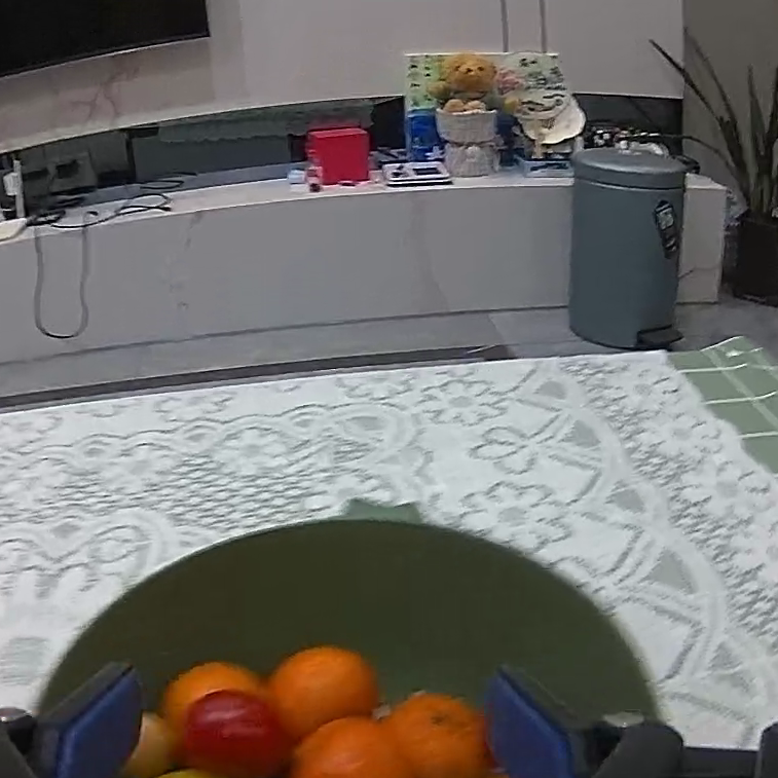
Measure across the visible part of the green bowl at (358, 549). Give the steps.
True size ~ 17.9 cm
Edge pixels: (103, 609), (618, 624)
Size in pixels = sqrt((618 - 103)**2 + (624 - 609)**2) = 515 px
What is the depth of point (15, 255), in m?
1.632
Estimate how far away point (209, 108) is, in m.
1.703
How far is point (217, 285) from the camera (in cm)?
169.5
